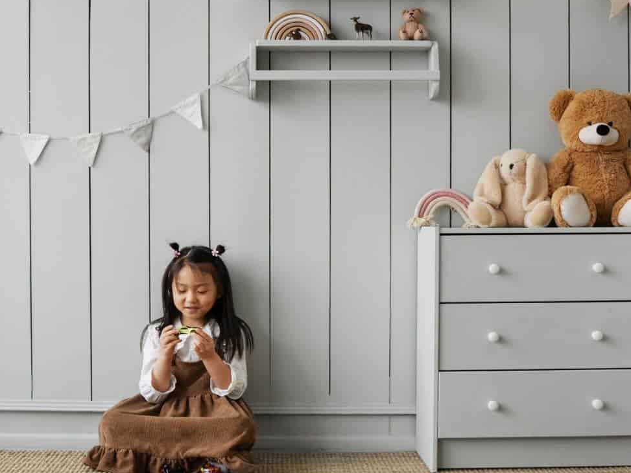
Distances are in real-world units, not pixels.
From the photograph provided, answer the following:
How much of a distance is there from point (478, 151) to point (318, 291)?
64 centimetres

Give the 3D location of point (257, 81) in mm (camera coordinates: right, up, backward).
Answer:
(-169, 451, -2681)

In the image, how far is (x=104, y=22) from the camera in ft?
9.07

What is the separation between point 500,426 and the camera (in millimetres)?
2465

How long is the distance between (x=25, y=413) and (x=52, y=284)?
0.39 metres

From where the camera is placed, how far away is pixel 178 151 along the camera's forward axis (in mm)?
2768

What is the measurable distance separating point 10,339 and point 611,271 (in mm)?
1759

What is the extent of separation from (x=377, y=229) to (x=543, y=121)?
60 centimetres

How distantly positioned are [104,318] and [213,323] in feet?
1.18

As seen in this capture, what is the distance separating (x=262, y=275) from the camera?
2.77 metres

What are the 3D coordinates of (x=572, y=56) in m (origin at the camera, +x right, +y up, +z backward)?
(0.78, 0.54, -2.71)

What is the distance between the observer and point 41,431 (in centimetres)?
285

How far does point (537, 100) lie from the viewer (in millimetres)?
2728

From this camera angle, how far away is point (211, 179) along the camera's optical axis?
2768 millimetres

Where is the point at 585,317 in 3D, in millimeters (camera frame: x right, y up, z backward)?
(726, -218, -2450)

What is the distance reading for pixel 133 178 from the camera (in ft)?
9.12

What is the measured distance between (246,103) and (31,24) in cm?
68

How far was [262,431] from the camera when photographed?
280cm
